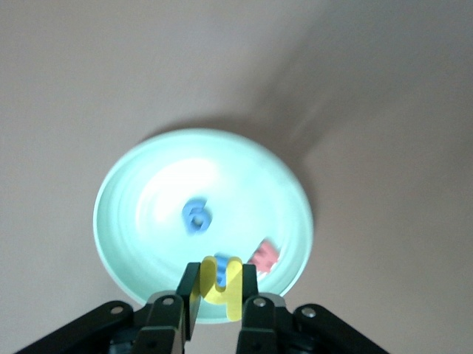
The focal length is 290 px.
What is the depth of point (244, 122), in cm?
24.9
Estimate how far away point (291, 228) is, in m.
0.271
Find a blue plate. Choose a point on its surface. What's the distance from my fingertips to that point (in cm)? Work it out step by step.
Where the fingertips would meet: at (220, 288), depth ≈ 16.4 cm
Blue plate: at (193, 195), depth ≈ 27.0 cm
Ahead = object depth - fingertip depth = 27.0 - 16.4 = 10.6 cm
Right of the fingertips ≈ -3.2 cm
Down from the fingertips ≈ -4.8 cm
Distance = √(ahead² + right² + down²) = √(10.6² + (-3.2)² + (-4.8)²) = 12.1 cm
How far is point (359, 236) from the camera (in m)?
0.285
